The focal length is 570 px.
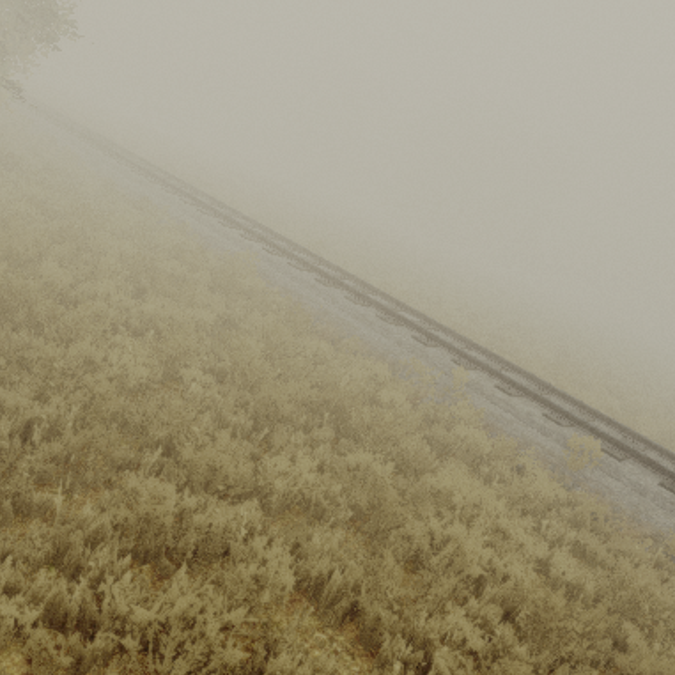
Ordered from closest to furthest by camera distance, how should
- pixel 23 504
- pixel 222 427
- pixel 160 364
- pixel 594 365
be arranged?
pixel 23 504
pixel 222 427
pixel 160 364
pixel 594 365

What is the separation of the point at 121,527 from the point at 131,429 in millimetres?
1835

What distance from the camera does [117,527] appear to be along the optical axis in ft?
14.0

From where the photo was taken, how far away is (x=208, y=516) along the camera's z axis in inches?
181

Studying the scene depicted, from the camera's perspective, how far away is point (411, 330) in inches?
500

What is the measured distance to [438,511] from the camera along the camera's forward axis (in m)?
6.44

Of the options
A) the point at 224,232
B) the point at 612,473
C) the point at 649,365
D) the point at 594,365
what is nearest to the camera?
the point at 612,473

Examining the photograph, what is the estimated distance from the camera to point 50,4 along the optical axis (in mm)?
14386

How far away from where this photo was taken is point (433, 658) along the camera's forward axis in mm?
4267

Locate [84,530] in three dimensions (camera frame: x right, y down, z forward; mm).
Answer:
(-1809, 1382, 4171)

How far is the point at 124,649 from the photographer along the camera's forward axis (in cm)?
352

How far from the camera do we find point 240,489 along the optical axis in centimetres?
513

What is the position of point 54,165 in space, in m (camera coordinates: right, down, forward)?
(-8.23, -5.03, 16.85)

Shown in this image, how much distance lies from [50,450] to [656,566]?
7.40 m

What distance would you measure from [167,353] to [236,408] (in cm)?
131

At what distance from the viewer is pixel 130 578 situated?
3715 millimetres

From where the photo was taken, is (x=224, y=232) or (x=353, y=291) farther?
(x=224, y=232)

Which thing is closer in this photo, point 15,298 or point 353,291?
point 15,298

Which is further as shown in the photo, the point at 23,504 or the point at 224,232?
the point at 224,232

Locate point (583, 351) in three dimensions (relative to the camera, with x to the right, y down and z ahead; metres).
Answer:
(11.26, 0.62, 25.37)

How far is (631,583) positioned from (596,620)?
1470mm
